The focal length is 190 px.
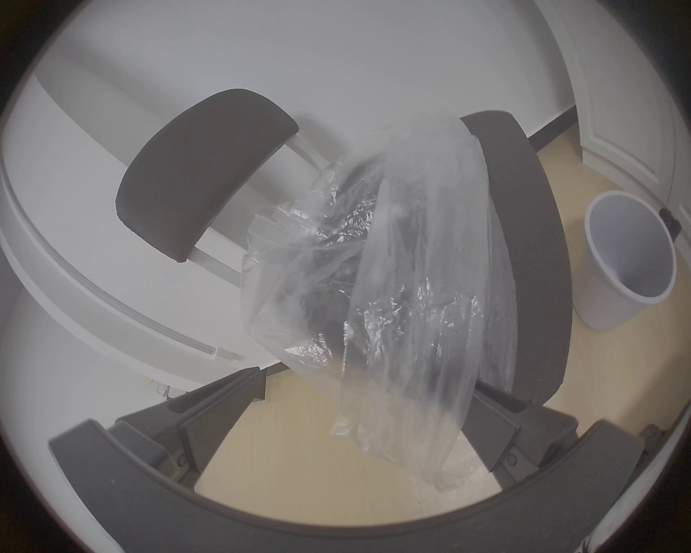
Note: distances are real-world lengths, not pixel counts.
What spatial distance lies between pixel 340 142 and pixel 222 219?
0.393 m

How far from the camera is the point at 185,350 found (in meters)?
0.679

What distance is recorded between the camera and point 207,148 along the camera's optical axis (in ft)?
0.793

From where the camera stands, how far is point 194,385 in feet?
2.302

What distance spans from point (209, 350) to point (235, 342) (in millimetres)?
181

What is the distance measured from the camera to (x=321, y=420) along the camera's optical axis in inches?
23.83

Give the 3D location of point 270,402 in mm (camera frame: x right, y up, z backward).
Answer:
(-407, -685, -850)

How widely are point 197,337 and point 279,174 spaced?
0.724 metres

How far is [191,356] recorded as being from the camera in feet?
2.301

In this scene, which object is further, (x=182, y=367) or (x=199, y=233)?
(x=182, y=367)

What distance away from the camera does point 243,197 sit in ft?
1.511

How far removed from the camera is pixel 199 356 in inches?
28.49

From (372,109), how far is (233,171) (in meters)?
0.425

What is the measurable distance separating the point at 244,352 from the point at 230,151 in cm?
78.9

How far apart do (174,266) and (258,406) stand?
94.5 centimetres

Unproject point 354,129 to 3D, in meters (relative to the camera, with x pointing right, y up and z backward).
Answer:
(0.029, 0.431, -0.454)

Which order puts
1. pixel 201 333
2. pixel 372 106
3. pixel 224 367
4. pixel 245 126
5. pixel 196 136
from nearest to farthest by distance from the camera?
pixel 196 136
pixel 245 126
pixel 372 106
pixel 201 333
pixel 224 367

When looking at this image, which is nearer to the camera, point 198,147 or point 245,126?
point 198,147

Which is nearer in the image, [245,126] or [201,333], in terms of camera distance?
[245,126]

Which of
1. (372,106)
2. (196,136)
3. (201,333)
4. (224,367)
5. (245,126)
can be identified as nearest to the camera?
(196,136)

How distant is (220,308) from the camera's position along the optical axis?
1.693 ft

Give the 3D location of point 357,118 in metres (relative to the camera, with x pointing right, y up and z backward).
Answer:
(0.037, 0.453, -0.434)

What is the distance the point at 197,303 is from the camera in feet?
1.604
